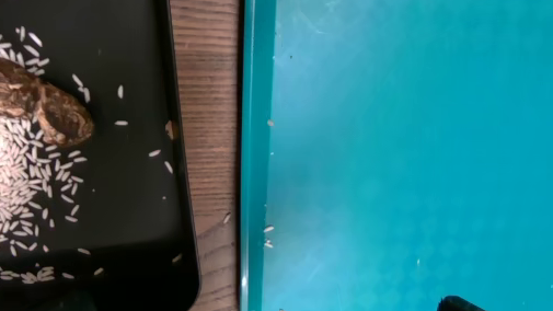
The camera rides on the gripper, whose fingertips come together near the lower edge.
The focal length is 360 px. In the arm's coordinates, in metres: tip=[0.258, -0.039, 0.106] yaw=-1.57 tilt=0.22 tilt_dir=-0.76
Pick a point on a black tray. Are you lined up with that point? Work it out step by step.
Black tray: at (102, 24)
Where the gripper would land: (234, 184)
Error right in the image ≈ -0.062 m
Error up in the image ≈ 0.083 m
Image right, in the arm's axes = (cos(yaw), sin(yaw)) = (cos(-1.57), sin(-1.57)) = (0.001, -1.000)
Image up, in the arm's axes = (-sin(yaw), cos(yaw)) = (1.000, 0.001)
Move = error right × image right + error up × image up = -0.062 × (0.001, -1.000) + 0.083 × (1.000, 0.001) = (0.083, 0.062) m
Goal = tip + move = (0.258, -0.039) + (0.083, 0.062) = (0.341, 0.023) m
Distance to move = √(0.083² + 0.062²) = 0.104 m
Lined up (within 0.02 m)? 0.104 ≥ 0.02, so no
